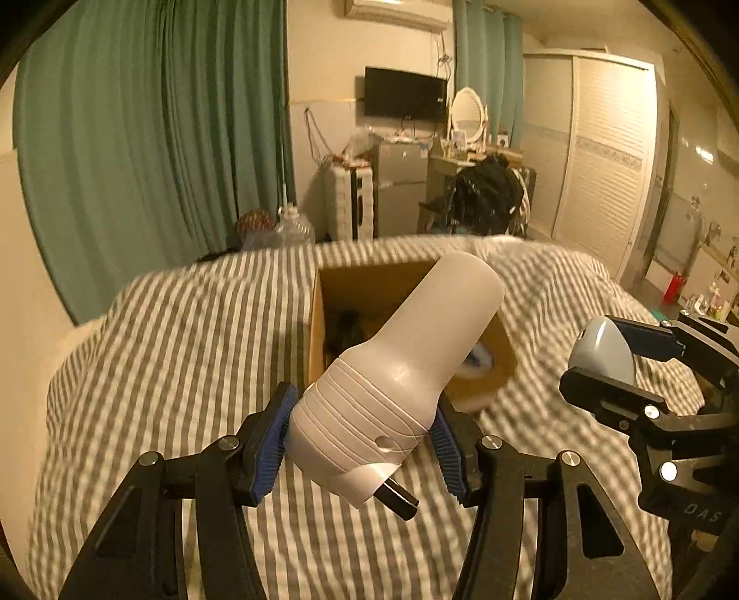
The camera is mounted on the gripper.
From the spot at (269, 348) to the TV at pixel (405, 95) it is 225.2 centimeters.
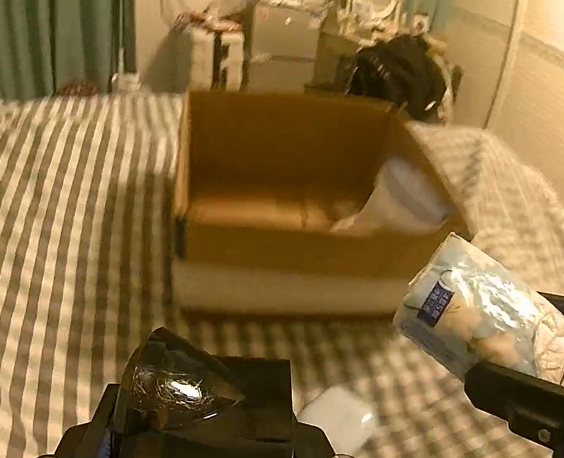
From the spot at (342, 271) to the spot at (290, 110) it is 18.1 centimeters.
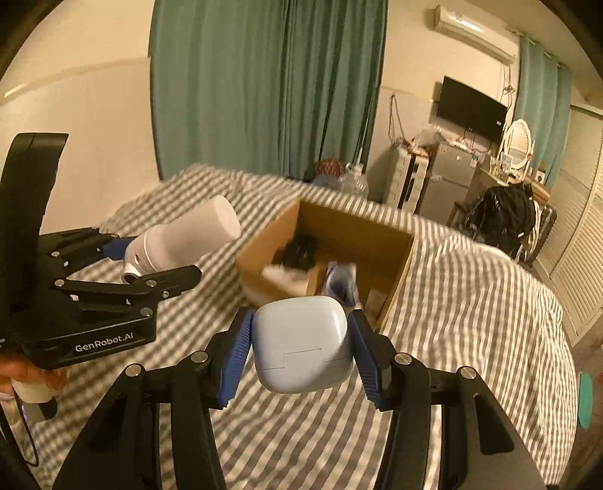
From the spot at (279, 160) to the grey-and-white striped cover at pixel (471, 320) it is 227.1 centimeters.
